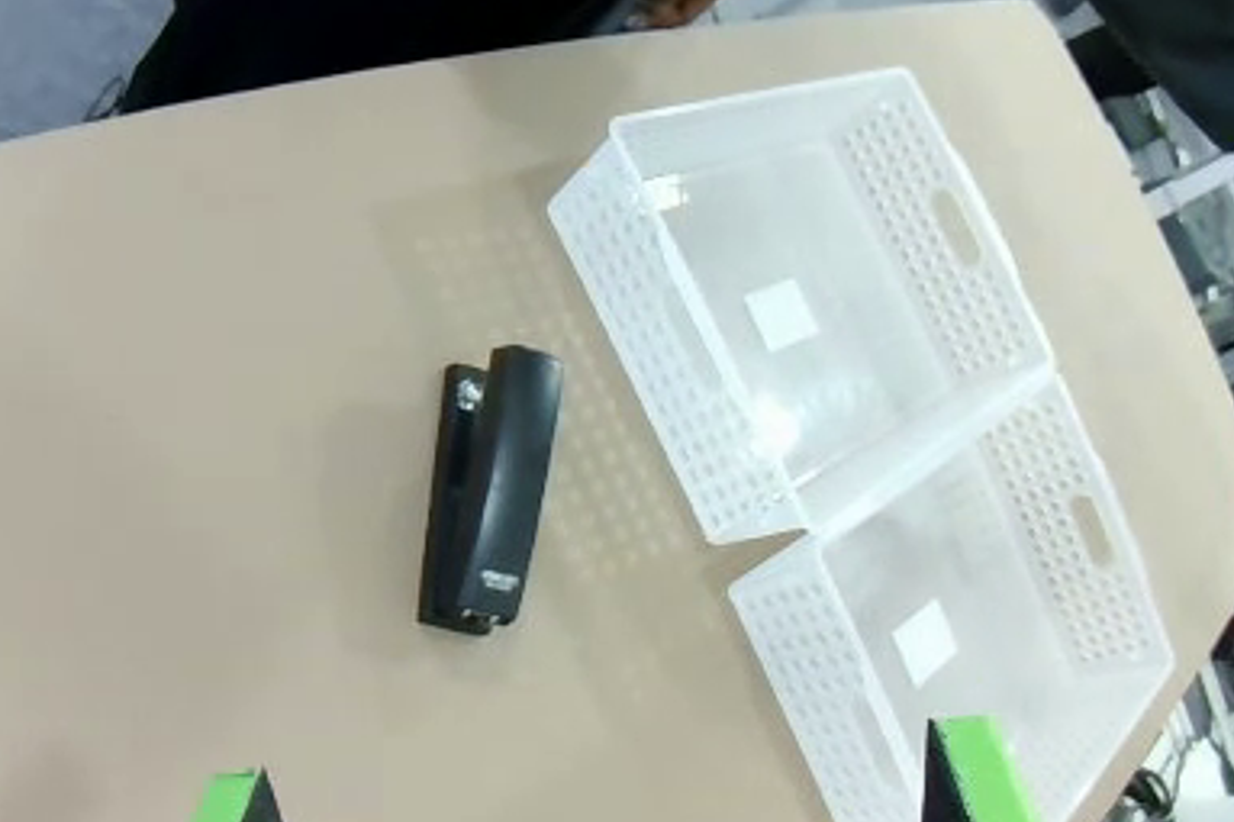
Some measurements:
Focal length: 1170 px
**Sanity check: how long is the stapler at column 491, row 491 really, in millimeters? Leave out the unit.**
117

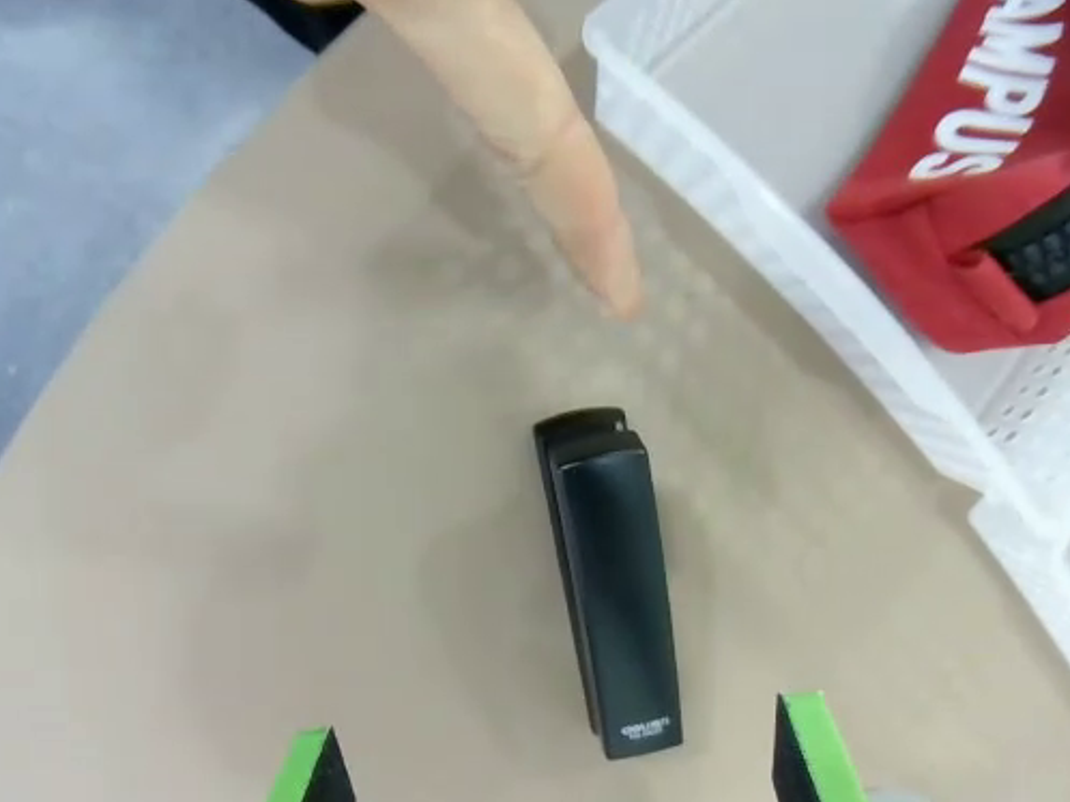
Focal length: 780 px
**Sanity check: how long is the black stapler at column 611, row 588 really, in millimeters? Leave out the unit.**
119

